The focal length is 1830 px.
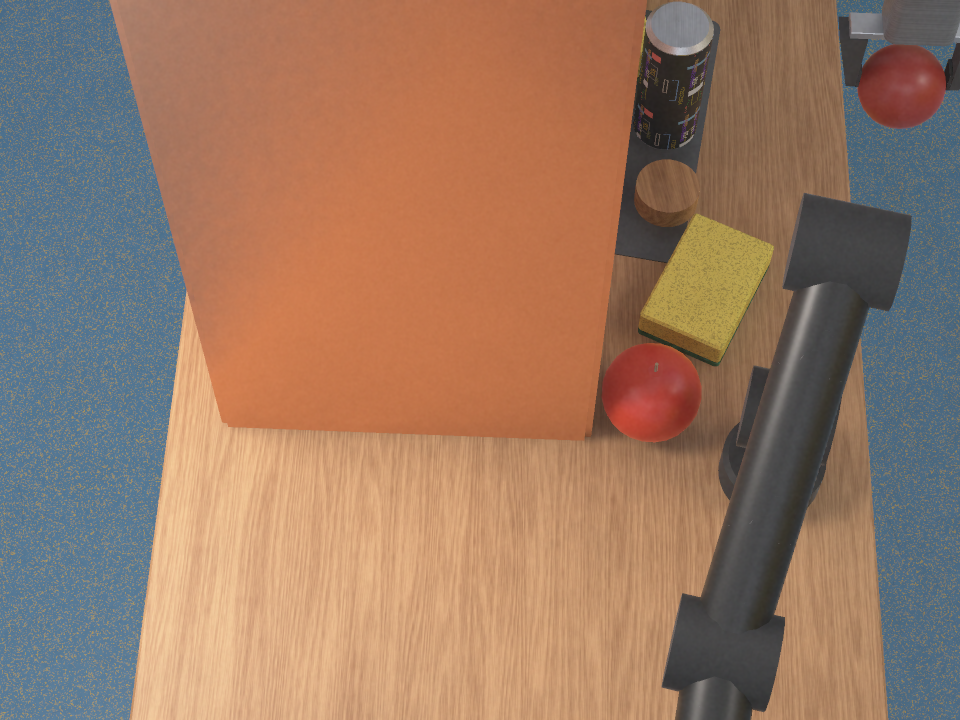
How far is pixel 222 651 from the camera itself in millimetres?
1312

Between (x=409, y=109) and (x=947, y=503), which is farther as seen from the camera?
(x=947, y=503)

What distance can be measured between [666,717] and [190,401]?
0.43 metres

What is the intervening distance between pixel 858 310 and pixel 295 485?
490mm

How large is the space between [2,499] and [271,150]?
1.16 metres

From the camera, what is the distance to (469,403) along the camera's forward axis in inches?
52.98

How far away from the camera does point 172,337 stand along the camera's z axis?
2.22 metres

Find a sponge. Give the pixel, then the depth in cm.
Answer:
(705, 289), 142.4 cm

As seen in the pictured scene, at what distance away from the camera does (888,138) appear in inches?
93.14

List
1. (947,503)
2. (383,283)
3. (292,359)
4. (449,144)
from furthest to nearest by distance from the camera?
(947,503) > (292,359) > (383,283) > (449,144)

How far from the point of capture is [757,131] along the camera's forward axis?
1533 mm

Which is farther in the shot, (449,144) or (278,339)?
(278,339)

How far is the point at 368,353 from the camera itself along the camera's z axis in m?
1.28

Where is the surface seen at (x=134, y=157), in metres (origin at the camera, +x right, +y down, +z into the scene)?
(-0.444, -0.260, 2.347)

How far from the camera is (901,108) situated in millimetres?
1241

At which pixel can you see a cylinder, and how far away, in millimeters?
(666, 193), 1475 millimeters

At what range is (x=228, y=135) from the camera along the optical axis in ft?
3.48

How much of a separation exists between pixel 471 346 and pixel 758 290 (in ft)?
0.98

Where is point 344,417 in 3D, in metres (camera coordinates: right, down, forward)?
(-0.102, 0.043, 1.374)
